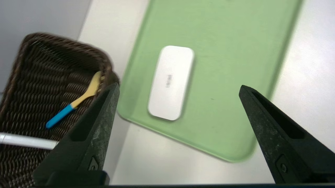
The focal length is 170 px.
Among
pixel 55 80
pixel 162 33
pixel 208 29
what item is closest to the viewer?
pixel 208 29

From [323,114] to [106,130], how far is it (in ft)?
1.00

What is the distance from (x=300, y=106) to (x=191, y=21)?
23.5cm

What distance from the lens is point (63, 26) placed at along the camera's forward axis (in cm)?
36.7

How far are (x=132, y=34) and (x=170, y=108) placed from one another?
19.2cm

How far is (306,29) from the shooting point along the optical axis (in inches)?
10.47

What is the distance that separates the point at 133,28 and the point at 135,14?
3.4 cm

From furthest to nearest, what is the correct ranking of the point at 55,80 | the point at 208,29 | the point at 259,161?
1. the point at 55,80
2. the point at 208,29
3. the point at 259,161

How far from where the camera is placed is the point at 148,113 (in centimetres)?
32.9

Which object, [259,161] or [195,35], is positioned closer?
[259,161]

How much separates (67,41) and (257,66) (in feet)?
1.05

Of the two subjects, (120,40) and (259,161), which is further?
(120,40)

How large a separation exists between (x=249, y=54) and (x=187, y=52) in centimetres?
10.6

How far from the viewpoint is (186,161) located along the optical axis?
29.8cm

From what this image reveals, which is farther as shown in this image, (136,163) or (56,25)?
(56,25)

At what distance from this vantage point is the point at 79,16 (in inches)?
15.48

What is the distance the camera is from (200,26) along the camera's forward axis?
31.9 centimetres

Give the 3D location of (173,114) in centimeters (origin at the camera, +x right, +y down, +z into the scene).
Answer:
(1.1, 3.3, 28.8)

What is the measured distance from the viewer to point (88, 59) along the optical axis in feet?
1.01

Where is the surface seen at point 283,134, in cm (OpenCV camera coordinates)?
(5.4, 1.8, 7.8)

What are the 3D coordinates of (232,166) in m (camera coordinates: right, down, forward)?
(0.107, 0.117, 0.275)

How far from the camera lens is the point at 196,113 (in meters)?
0.30

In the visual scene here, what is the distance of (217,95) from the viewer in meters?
0.29
